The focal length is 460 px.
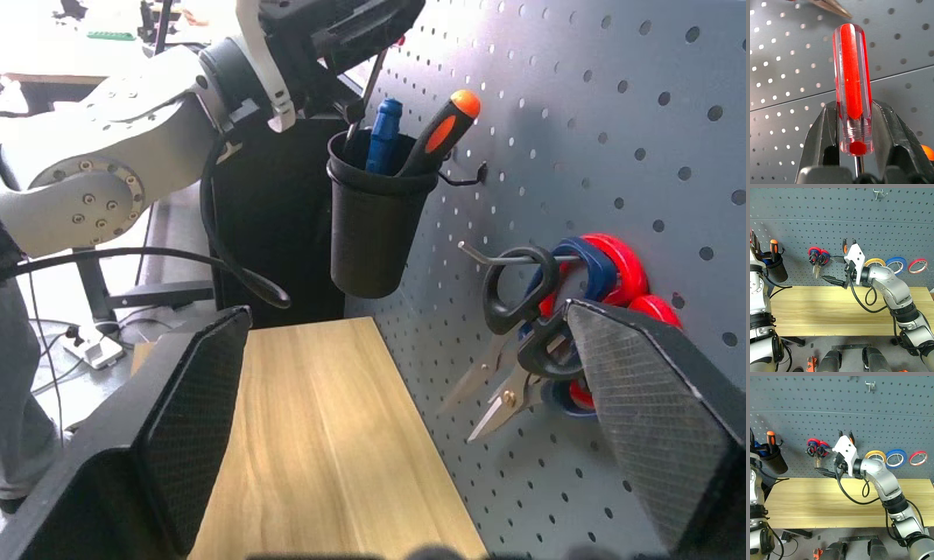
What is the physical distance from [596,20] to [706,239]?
0.122m

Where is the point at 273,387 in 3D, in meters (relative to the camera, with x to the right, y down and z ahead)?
(-0.101, 0.117, 0.496)

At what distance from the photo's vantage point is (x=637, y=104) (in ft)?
0.674

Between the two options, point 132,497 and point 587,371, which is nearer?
point 132,497

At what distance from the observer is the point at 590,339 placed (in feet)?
0.327

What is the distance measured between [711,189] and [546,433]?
0.561 feet

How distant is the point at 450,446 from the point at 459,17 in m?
0.356

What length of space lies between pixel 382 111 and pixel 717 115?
8.86 inches

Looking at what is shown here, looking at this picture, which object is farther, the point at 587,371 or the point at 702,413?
the point at 587,371

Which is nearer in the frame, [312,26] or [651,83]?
[651,83]

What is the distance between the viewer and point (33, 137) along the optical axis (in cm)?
23.4

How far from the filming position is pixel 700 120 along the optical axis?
0.179 metres

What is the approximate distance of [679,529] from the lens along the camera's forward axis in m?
0.069

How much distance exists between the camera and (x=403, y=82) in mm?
447

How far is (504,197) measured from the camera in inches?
12.01

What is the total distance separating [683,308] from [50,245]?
301 mm

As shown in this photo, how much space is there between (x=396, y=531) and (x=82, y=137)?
1.153ft

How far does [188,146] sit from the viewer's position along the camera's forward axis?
250mm

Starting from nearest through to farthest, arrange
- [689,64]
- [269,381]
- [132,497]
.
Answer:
[132,497] → [689,64] → [269,381]

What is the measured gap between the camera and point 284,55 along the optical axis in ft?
0.787

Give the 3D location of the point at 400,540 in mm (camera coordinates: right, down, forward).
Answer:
(27, 208, 365)

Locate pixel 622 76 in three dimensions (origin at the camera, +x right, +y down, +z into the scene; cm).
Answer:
(11.9, -9.4, 21.1)

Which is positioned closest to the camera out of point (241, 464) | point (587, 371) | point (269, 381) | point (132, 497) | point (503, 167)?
point (132, 497)
